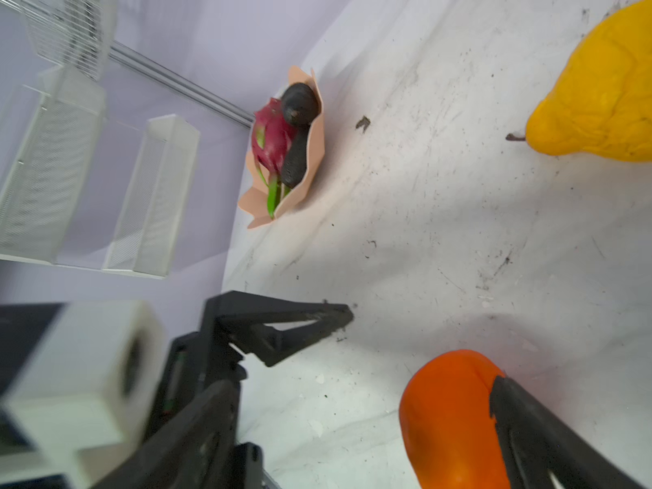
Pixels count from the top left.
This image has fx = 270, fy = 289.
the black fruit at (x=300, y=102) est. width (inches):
2
